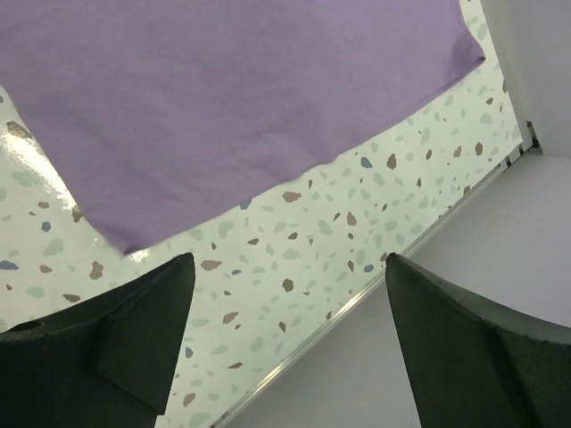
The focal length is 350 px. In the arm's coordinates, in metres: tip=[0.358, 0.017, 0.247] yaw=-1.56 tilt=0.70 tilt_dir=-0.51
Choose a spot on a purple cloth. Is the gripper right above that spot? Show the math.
Purple cloth: at (171, 111)
Where the gripper would land: (201, 176)
Error right in the picture ≈ -0.023 m
Error up in the picture ≈ 0.065 m
Picture right, in the arm's axes = (cos(yaw), sin(yaw)) = (cos(-1.56), sin(-1.56)) = (0.011, -1.000)
Picture up, in the arm's axes = (-sin(yaw), cos(yaw)) = (1.000, 0.011)
Move = error right · picture right + error up · picture up = -0.023 · (0.011, -1.000) + 0.065 · (1.000, 0.011) = (0.065, 0.024) m
Target = tip + move = (0.358, 0.017) + (0.065, 0.024) = (0.423, 0.041) m
Distance to move = √(0.065² + 0.024²) = 0.069 m
Lined up (within 0.02 m)? 0.069 ≥ 0.02, so no
